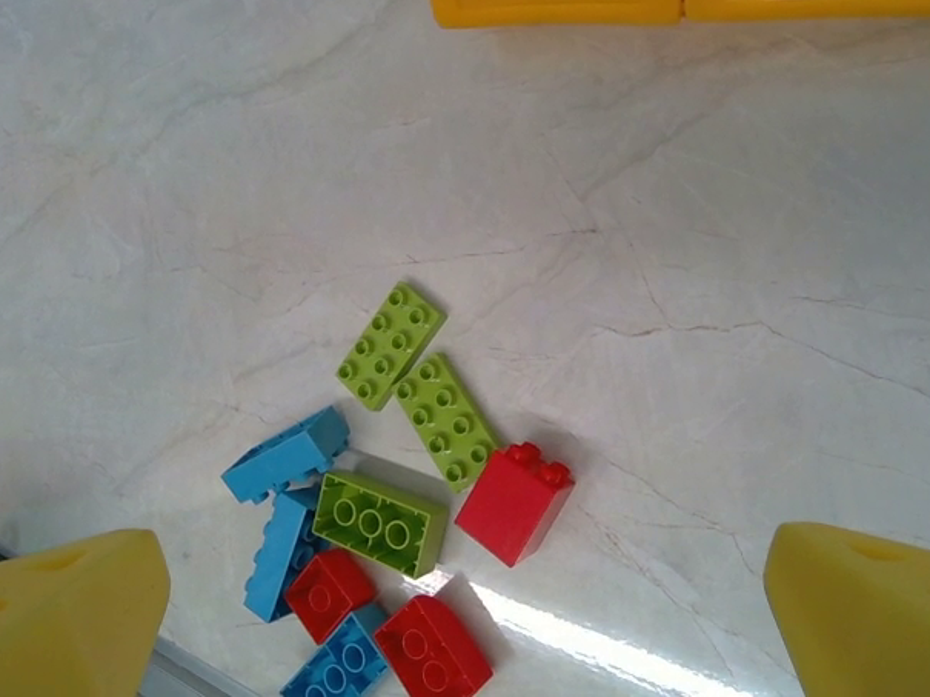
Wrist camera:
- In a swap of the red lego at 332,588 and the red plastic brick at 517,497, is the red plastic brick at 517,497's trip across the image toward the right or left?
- Left.
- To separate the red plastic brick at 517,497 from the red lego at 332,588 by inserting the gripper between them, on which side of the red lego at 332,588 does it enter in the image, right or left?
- Right.
